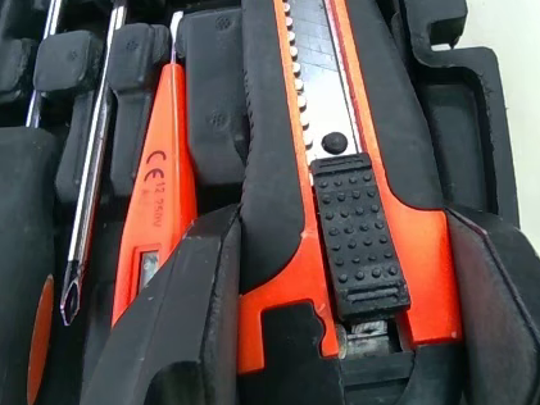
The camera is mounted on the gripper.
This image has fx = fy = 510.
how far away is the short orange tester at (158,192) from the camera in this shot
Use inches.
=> 4.8
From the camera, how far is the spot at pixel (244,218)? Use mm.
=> 89
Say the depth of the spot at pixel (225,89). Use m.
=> 0.128
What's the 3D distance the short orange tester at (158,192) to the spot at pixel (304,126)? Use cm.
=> 4.4
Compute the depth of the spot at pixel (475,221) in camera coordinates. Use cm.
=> 7.9
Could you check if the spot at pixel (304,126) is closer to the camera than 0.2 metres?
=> yes
